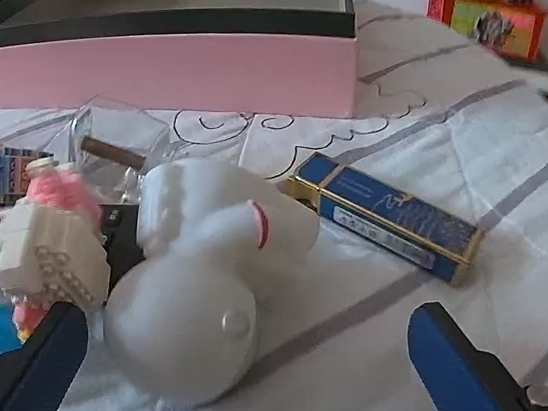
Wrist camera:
straight-line distance the pink-white brick toy seen at column 50, row 243 to the blue-and-gold flat box seen at column 387, row 219 = 112 mm
farther one between the white round figurine and the blue-and-gold flat box = the blue-and-gold flat box
the pink-white brick toy camera range = 106 mm
the blue-and-gold flat box aperture needed = 23 mm
